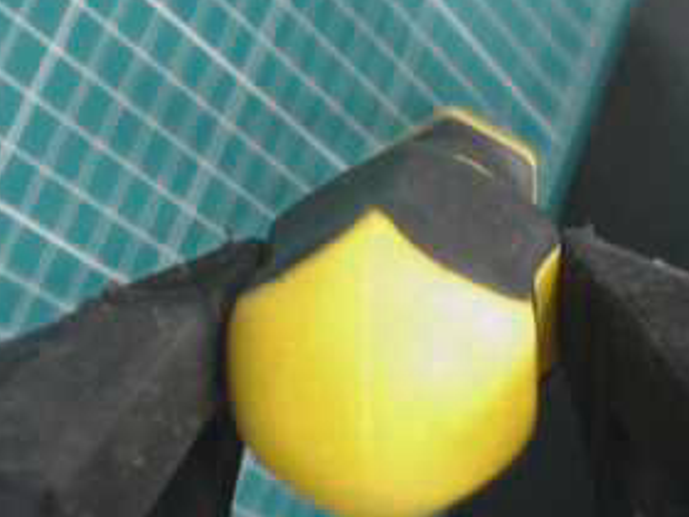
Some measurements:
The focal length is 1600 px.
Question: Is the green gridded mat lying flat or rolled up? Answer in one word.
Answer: Flat

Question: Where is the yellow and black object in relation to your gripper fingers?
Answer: The yellow and black object is between the two dark gripper fingers.

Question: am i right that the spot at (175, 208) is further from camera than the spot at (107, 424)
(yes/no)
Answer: Yes

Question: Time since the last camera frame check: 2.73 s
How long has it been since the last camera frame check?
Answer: 2.73 seconds

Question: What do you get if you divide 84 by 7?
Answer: Dividing 84 by 7 gives 12.

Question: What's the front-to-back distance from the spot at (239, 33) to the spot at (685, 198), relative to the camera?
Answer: 7.1 in

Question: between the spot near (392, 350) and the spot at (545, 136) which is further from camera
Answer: The spot at (545, 136)

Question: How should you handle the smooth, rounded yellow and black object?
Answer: Firmly and steadily, so it doesn't slip.

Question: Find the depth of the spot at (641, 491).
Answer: 4.9 in

